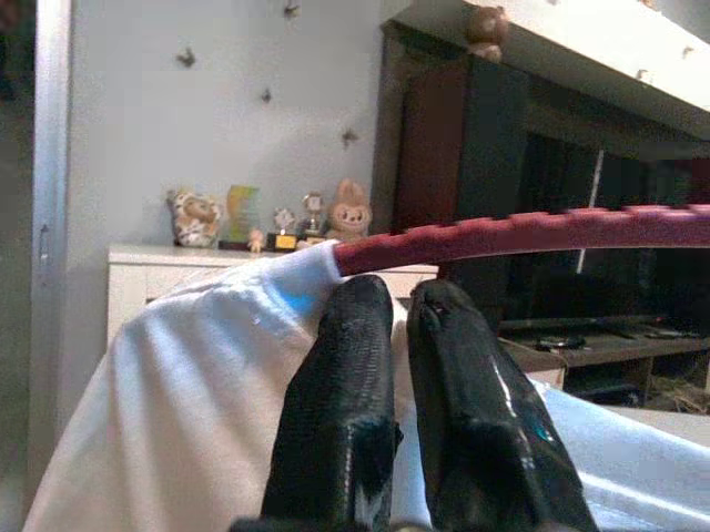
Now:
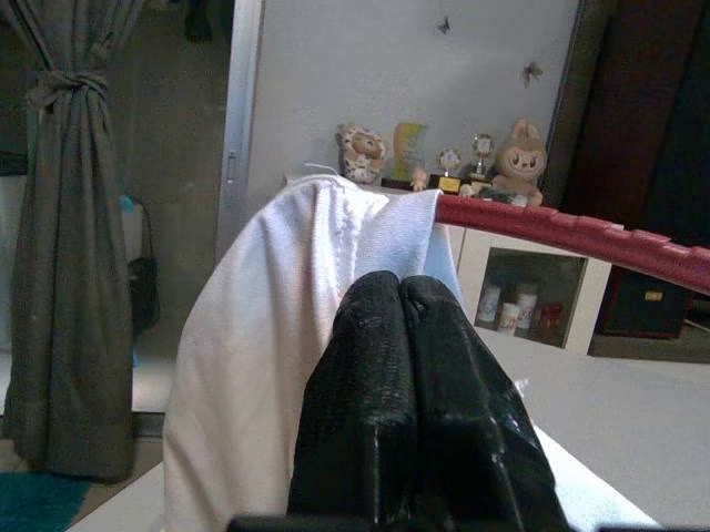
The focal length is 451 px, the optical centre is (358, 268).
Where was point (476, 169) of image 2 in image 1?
[310, 225]
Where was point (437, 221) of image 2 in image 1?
moved
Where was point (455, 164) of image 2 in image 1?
[289, 222]
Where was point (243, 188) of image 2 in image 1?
[61, 264]
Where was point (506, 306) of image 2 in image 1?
hidden
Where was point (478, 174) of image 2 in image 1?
[312, 230]
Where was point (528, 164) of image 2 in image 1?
[356, 218]
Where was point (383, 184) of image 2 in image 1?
[220, 247]
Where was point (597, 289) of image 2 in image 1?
hidden
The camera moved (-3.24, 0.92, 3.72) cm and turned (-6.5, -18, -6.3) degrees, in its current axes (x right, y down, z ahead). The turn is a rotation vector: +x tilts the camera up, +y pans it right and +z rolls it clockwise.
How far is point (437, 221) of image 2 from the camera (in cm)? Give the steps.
Match in image 1: it moved, so can't triangulate
Depth ≈ 11.9 cm
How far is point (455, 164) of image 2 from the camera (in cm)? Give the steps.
Match in image 1: (289, 222)
Lens distortion: small
With the camera's turn undone = (289, 222) rotated by (6.5, 18, 6.3) degrees = (440, 169)
Shift in x = 440 - 455 = -15 px
Pixels from centre = 440 - 358 = 82 px
Depth = (focal length × move right - pixels from centre × move ahead) / shift = (451 × (-3.24) - 82 × 3.72) / (-15) = (-1461.24 - 305.04) / (-15) = -1766.28 / (-15) = 117.8 cm
